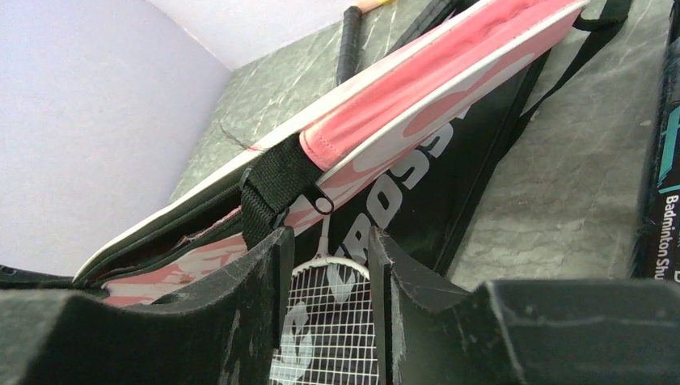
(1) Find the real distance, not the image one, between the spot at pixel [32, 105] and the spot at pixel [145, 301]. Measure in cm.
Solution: Approximately 55.4 cm
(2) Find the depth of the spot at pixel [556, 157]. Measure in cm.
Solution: Approximately 26.4 cm
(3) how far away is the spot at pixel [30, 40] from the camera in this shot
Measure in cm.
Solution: Approximately 66.0 cm
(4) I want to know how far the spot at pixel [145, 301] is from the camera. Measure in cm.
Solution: Approximately 36.9 cm
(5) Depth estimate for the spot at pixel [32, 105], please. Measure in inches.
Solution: Approximately 26.1 in
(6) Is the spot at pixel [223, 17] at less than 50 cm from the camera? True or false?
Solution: False
